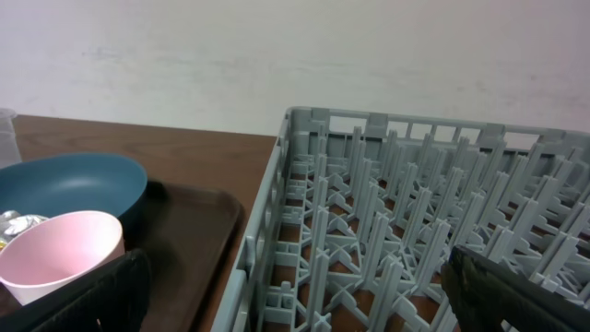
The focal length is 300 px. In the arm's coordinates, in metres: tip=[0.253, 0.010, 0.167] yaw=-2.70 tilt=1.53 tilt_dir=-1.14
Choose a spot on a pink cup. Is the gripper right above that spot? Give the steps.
Pink cup: at (60, 254)
Going straight down, the gripper lands: below the image
Offset right in the image ≈ -0.183 m
Offset up in the image ≈ 0.111 m
Image right, in the arm's axes = (cos(yaw), sin(yaw)) = (cos(-2.70), sin(-2.70)) = (-0.904, -0.427)
Image up, in the arm's axes = (-sin(yaw), cos(yaw)) = (0.427, -0.904)
Move = offset right × image right + offset up × image up = -0.183 × (-0.904, -0.427) + 0.111 × (0.427, -0.904) = (0.213, -0.022) m
New position = tip + move = (0.253, 0.010) + (0.213, -0.022) = (0.466, -0.012) m
Distance to move = √(0.213² + (-0.022)²) = 0.214 m
Lined up (within 0.02 m)? 0.214 ≥ 0.02, so no
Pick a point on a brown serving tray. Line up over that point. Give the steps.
Brown serving tray: at (198, 234)
Going straight down, the gripper lands: below the image
Offset right in the image ≈ -0.106 m
Offset up in the image ≈ 0.211 m
Image right, in the arm's axes = (cos(yaw), sin(yaw)) = (cos(-2.70), sin(-2.70)) = (-0.904, -0.427)
Image up, in the arm's axes = (-sin(yaw), cos(yaw)) = (0.427, -0.904)
Move = offset right × image right + offset up × image up = -0.106 × (-0.904, -0.427) + 0.211 × (0.427, -0.904) = (0.186, -0.145) m
New position = tip + move = (0.253, 0.010) + (0.186, -0.145) = (0.439, -0.135) m
Distance to move = √(0.186² + (-0.145)²) = 0.236 m
Already lined up (within 0.02 m)? 0.236 ≥ 0.02, so no
